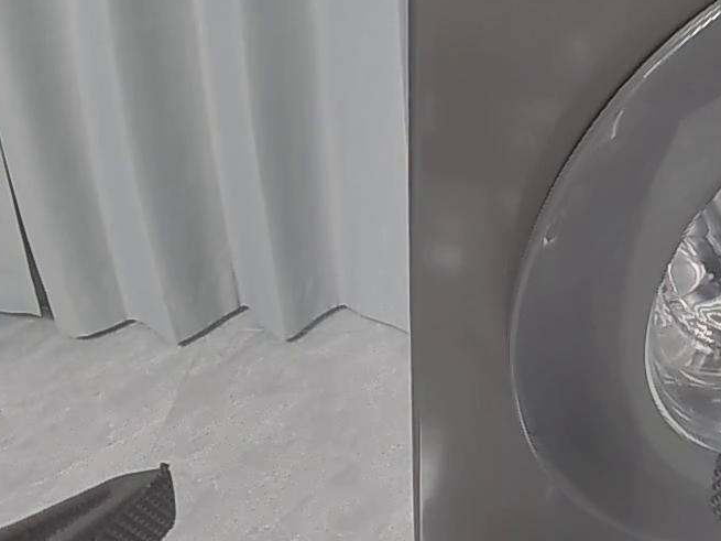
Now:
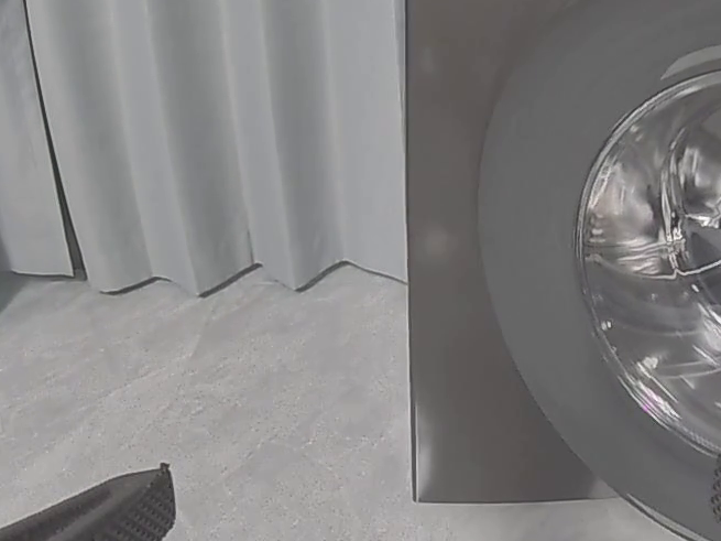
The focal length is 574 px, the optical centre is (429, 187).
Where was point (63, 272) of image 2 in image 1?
[29, 311]
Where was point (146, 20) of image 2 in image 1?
[108, 34]
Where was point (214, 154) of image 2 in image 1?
[190, 188]
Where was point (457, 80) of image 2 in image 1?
[486, 153]
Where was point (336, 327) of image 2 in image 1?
[330, 389]
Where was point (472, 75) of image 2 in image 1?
[510, 145]
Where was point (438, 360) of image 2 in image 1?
[450, 497]
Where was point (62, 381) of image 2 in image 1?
[21, 446]
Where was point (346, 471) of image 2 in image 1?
out of view
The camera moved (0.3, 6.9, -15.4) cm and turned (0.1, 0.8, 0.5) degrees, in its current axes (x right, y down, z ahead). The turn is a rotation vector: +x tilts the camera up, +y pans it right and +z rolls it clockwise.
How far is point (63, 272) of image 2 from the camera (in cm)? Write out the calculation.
Same point in image 1: (29, 311)
Lens distortion: too large to triangulate
Depth by eye ≈ 111.1 cm
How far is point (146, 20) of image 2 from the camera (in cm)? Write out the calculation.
Same point in image 1: (108, 34)
Lens distortion: too large to triangulate
Depth by eye ≈ 89.9 cm
